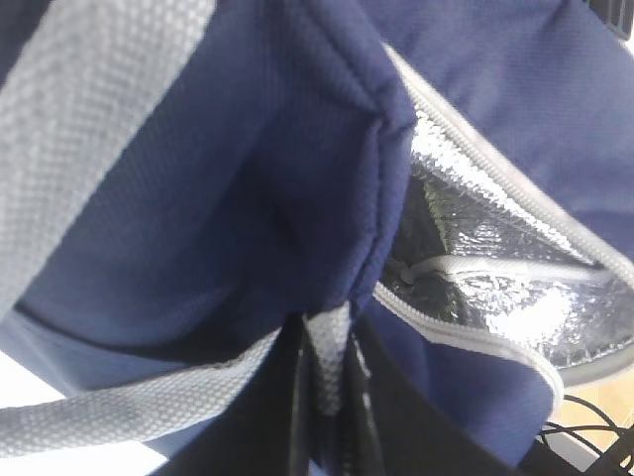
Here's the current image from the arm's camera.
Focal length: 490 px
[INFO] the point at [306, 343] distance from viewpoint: 9.9 centimeters
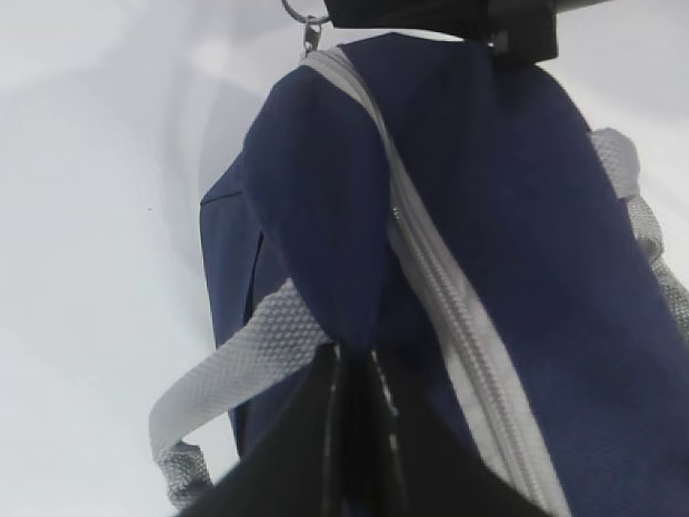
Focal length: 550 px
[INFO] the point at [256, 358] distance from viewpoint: 11.6 centimeters
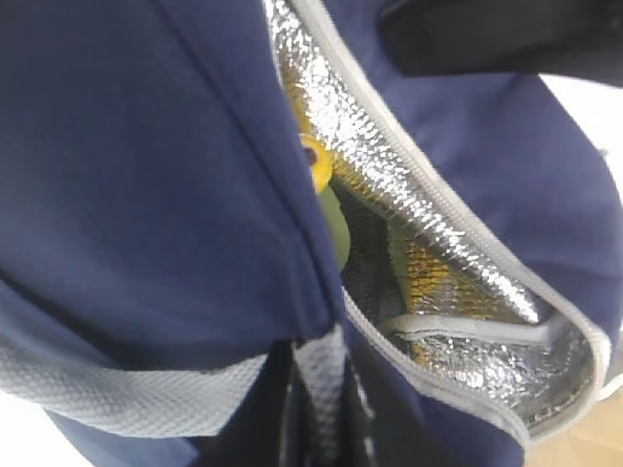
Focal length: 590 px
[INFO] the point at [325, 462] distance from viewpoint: 9.9 centimeters
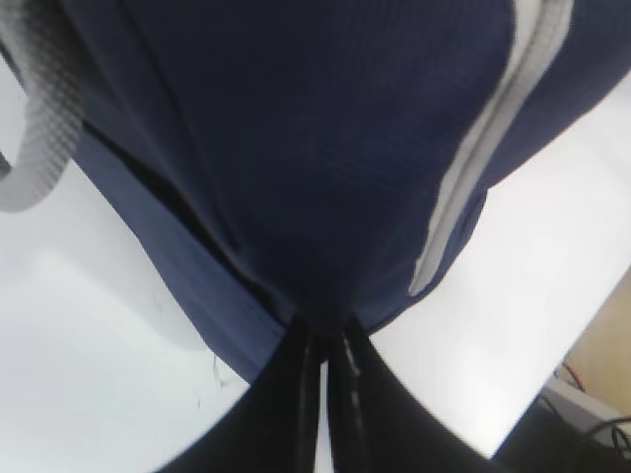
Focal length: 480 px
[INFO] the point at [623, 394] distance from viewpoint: 116.2 centimeters
